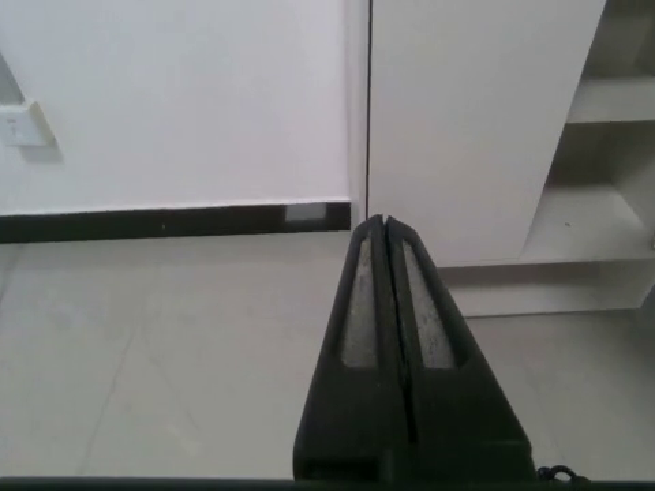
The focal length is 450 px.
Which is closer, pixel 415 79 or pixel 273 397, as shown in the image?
pixel 415 79

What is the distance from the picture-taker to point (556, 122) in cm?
56.6

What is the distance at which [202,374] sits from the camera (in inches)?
30.11

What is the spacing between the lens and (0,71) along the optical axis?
2.560ft

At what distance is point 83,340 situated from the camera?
32.51 inches

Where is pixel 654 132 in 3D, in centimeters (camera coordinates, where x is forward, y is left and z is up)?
(73.5, -56.6, 19.5)

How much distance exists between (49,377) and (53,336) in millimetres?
87

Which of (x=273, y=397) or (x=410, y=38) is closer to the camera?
(x=410, y=38)

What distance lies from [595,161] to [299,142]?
0.62 meters

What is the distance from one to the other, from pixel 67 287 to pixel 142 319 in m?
0.20

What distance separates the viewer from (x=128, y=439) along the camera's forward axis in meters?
0.69

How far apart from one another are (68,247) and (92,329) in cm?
25.1

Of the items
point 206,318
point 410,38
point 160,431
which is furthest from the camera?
point 206,318

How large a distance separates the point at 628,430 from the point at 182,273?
2.801ft

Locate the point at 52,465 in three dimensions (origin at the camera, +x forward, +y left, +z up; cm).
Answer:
(67.1, 41.2, -33.1)

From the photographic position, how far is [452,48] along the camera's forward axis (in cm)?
50.4

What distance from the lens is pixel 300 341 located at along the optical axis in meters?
0.81

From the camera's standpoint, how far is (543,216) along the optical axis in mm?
795

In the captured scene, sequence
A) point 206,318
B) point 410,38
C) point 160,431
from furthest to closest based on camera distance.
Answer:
point 206,318 > point 160,431 > point 410,38

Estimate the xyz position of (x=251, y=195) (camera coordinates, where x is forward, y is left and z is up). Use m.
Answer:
(0.952, 0.161, 0.106)

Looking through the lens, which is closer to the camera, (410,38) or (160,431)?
(410,38)

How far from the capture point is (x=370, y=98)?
0.54 metres

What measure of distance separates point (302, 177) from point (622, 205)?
0.63 meters
